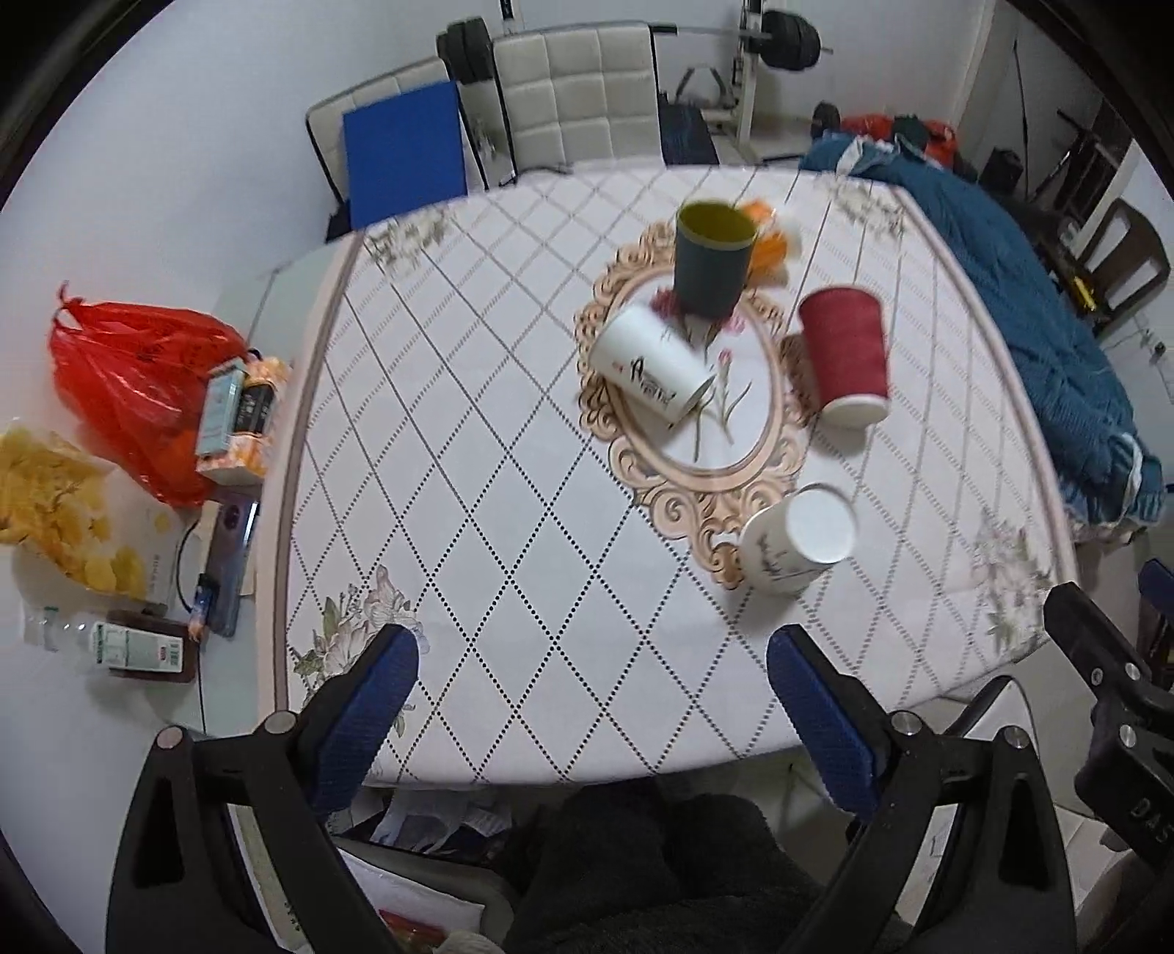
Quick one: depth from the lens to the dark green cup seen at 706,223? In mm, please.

337 mm

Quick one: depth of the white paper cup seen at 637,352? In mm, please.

332 mm

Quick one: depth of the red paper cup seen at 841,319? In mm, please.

315 mm

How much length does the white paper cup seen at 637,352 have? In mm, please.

93 mm

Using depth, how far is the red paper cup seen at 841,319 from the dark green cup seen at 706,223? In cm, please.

14.5 cm

